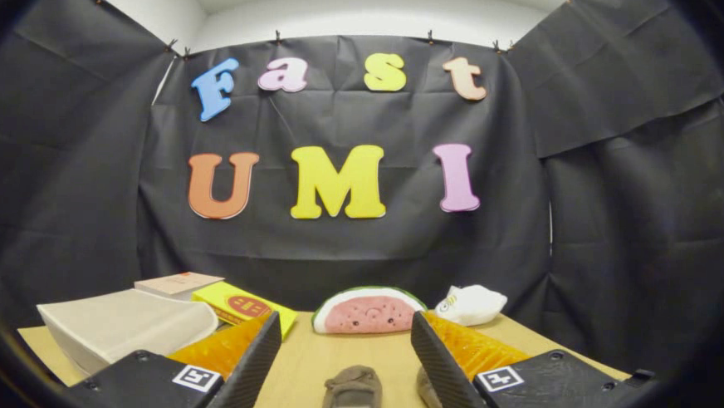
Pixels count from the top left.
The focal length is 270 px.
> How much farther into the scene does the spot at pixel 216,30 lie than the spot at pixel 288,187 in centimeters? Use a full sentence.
The camera's distance to the spot at pixel 216,30 is greater than its distance to the spot at pixel 288,187 by 27.2 centimetres.
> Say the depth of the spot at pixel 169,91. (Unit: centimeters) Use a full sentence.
The camera depth at the spot at pixel 169,91 is 97.9 centimetres.
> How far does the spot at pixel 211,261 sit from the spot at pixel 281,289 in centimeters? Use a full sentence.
The straight-line distance between the spot at pixel 281,289 and the spot at pixel 211,261 is 31.6 centimetres.
